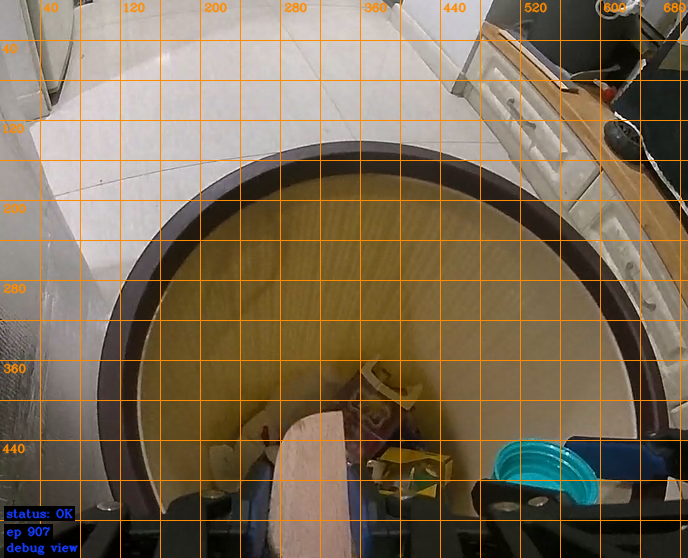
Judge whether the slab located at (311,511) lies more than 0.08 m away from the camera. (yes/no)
yes
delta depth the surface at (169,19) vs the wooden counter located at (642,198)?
approx. 0.477 m
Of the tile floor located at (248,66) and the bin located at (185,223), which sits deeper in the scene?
the tile floor
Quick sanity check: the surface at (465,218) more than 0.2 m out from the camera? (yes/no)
yes
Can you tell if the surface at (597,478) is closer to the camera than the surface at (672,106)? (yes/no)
yes
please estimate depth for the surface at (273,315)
approx. 0.305 m
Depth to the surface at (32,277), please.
approx. 0.311 m
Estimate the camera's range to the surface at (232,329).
approx. 0.275 m
